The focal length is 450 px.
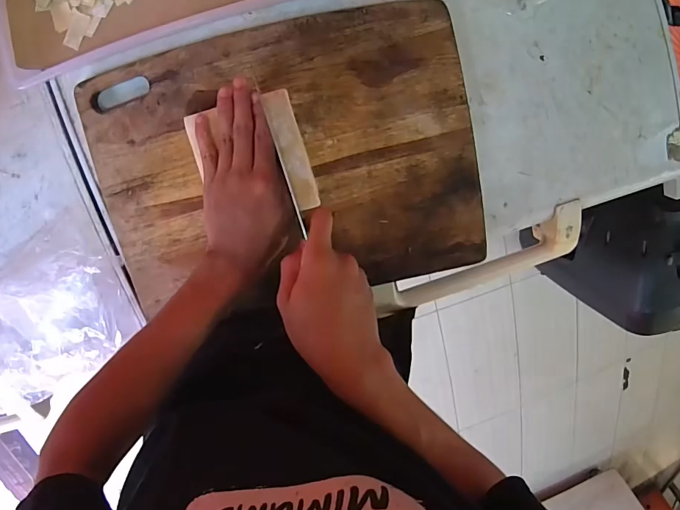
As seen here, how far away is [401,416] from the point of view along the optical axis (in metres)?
0.33

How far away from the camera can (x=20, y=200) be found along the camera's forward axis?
1.387 feet

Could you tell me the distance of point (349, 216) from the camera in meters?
0.47

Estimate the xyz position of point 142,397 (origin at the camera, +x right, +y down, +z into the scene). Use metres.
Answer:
(-0.166, 0.119, 0.343)

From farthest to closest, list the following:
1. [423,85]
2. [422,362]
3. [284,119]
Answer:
[422,362] → [423,85] → [284,119]

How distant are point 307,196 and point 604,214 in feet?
2.82

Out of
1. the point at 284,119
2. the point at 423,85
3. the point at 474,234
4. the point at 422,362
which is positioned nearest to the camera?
the point at 284,119

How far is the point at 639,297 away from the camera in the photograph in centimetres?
88.7

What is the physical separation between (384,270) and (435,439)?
0.21 meters

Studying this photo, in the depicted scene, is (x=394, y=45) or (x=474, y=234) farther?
(x=474, y=234)

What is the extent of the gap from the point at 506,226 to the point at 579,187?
0.388 ft

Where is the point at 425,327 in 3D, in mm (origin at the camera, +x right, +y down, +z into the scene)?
(302, 248, 1555)

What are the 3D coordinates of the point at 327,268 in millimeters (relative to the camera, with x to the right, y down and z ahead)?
(-10, 10, 347)

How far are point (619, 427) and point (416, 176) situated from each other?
2.20 meters

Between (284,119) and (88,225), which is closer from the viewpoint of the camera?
(284,119)

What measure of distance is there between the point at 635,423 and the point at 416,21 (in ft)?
7.93

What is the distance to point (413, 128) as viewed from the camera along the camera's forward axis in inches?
17.93

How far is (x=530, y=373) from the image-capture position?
1.69 m

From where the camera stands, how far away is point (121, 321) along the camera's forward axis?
0.47 meters

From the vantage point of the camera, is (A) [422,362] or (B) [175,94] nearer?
(B) [175,94]

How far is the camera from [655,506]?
2.08 metres

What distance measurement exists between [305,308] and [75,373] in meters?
0.34

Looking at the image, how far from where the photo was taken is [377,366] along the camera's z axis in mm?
339
